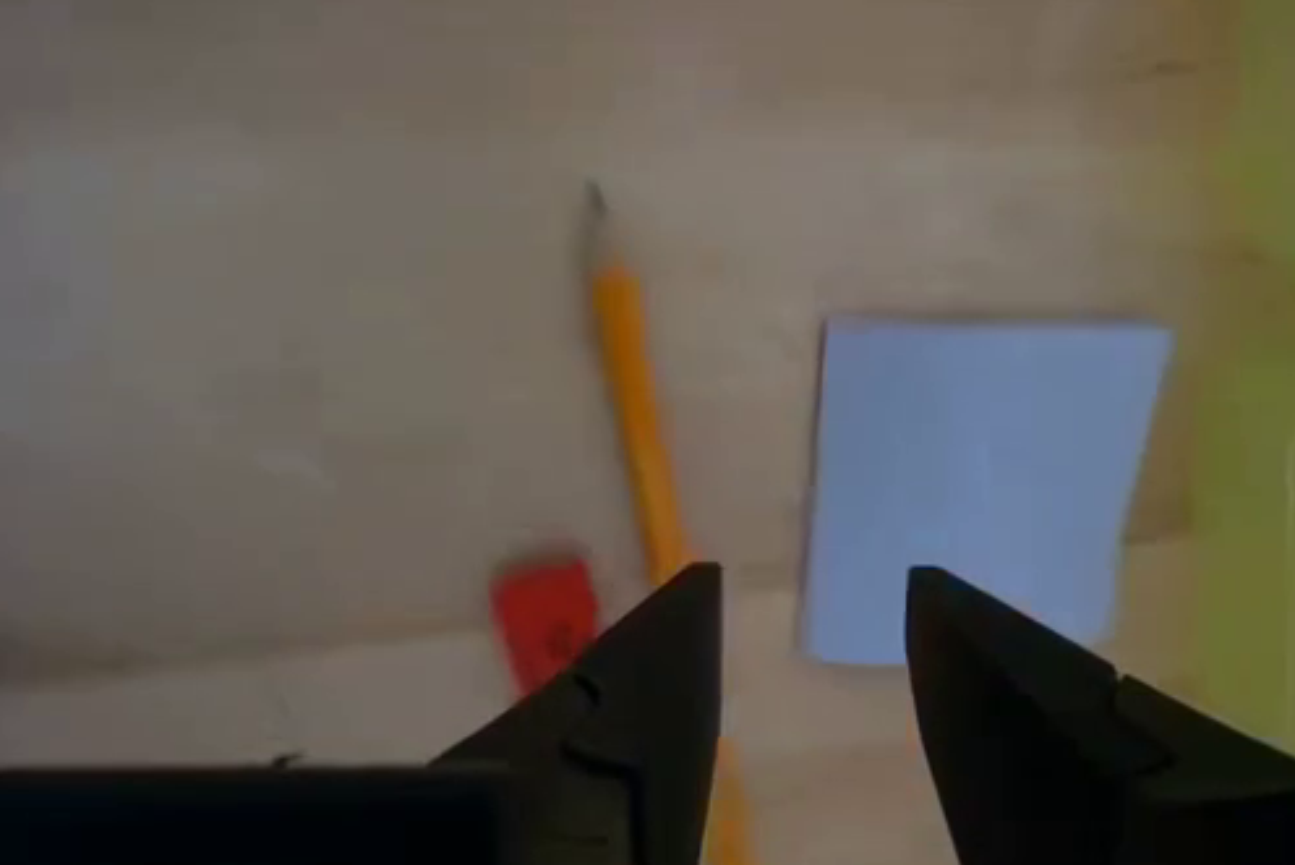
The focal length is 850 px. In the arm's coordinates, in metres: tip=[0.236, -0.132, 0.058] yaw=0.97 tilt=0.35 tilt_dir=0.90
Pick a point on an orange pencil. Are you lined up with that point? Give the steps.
Orange pencil: pixel (648, 469)
Where the gripper would land: (684, 446)
Gap right in the picture ≈ -0.008 m
Gap up in the picture ≈ -0.003 m
Picture right, in the arm's axes = (cos(yaw), sin(yaw)) = (cos(0.97), sin(0.97)) = (0.565, 0.825)
Picture up, in the arm's axes = (-sin(yaw), cos(yaw)) = (-0.825, 0.565)
Move = gap right * picture right + gap up * picture up = -0.008 * (0.565, 0.825) + (-0.003) * (-0.825, 0.565) = (-0.002, -0.008) m
New position = tip + move = (0.236, -0.132) + (-0.002, -0.008) = (0.234, -0.140) m
Distance to move = sqrt((-0.002)^2 + (-0.008)^2) = 0.008 m
Lined up (within 0.02 m)? 0.008 < 0.02, so yes
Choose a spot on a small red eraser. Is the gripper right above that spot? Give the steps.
Small red eraser: pixel (544, 625)
Where the gripper would land: (684, 446)
Gap right in the picture ≈ -0.030 m
Gap up in the picture ≈ -0.032 m
Picture right, in the arm's axes = (cos(yaw), sin(yaw)) = (cos(0.97), sin(0.97)) = (0.565, 0.825)
Picture up, in the arm's axes = (-sin(yaw), cos(yaw)) = (-0.825, 0.565)
Move = gap right * picture right + gap up * picture up = -0.030 * (0.565, 0.825) + (-0.032) * (-0.825, 0.565) = (0.009, -0.043) m
New position = tip + move = (0.236, -0.132) + (0.009, -0.043) = (0.245, -0.175) m
Distance to move = sqrt(0.009^2 + (-0.043)^2) = 0.044 m
Lined up (within 0.02 m)? 0.044 >= 0.02, so no
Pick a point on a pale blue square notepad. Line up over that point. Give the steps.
Pale blue square notepad: pixel (980, 476)
Where the gripper would land: (684, 446)
Gap right in the picture ≈ 0.066 m
Gap up in the picture ≈ -0.013 m
Picture right, in the arm's axes = (cos(yaw), sin(yaw)) = (cos(0.97), sin(0.97)) = (0.565, 0.825)
Picture up, in the arm's axes = (-sin(yaw), cos(yaw)) = (-0.825, 0.565)
Move = gap right * picture right + gap up * picture up = 0.066 * (0.565, 0.825) + (-0.013) * (-0.825, 0.565) = (0.048, 0.047) m
New position = tip + move = (0.236, -0.132) + (0.048, 0.047) = (0.284, -0.085) m
Distance to move = sqrt(0.048^2 + 0.047^2) = 0.067 m
Already lined up (within 0.02 m)? 0.067 >= 0.02, so no
